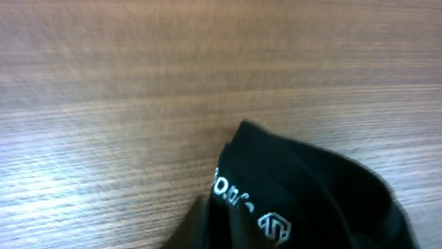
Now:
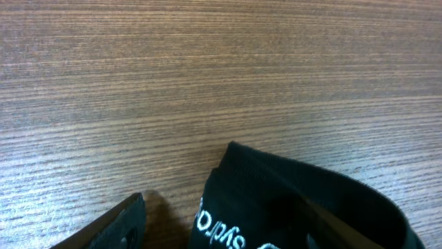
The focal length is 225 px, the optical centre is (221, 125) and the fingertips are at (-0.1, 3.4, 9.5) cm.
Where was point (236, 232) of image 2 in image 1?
[246, 198]
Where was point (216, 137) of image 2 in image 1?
[227, 116]
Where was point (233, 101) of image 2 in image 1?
[243, 84]
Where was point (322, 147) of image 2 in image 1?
[324, 129]
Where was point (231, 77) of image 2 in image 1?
[241, 64]
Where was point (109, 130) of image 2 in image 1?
[131, 108]
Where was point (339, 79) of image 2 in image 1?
[344, 66]
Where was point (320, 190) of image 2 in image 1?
[320, 166]
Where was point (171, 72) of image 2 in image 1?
[187, 58]
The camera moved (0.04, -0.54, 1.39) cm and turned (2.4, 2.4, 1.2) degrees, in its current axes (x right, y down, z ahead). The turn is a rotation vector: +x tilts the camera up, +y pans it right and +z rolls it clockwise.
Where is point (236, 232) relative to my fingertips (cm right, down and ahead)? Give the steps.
Same point in image 1: (246, 198)
Lens distortion: small
Without the rotation = (246, 198) rotated by (-2.4, -2.4, -1.2) degrees = (238, 208)
Disparity in y = 208 - 232 = -24 px
Pixels from centre = 208 - 125 = 83 px
Depth = (focal length × move down - pixels from centre × move ahead) / disparity = (225 × (-0.54) - 83 × 1.39) / (-24) = (-121.5 - 115.37) / (-24) = -236.87 / (-24) = 9.9 cm
Right of the camera = (x - centre x) × depth / focal length = (236 - 221) × 9.9 / 225 = 0.7 cm
Down from the camera = (y - centre y) × depth / focal length = (232 - 125) × 9.9 / 225 = 4.7 cm
From the fingertips = (right, down, depth) - fingertips = (0.7, 4.7, 9.9) - (-0.1, 3.4, 9.5) = (0.8, 1.3, 0.4) cm
Between the fingers? maybe
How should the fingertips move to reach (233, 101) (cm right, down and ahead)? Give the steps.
Same point in image 1: (243, 84)
Lens distortion: small
Without the rotation = (243, 84) rotated by (-2.4, -2.4, -1.2) degrees = (233, 93)
Disparity in y = 93 - 101 = -8 px, too small to triangulate
Depth ≈ 12.4 cm
Right of the camera = (x - centre x) × depth / focal length = (233 - 221) × 12.4 / 225 = 0.7 cm
Down from the camera = (y - centre y) × depth / focal length = (101 - 125) × 12.4 / 225 = -1.3 cm
From the fingertips = (right, down, depth) - fingertips = (0.7, -1.3, 12.4) - (-0.1, 3.4, 9.5) = (0.8, -4.7, 2.9) cm
Between the fingers? no
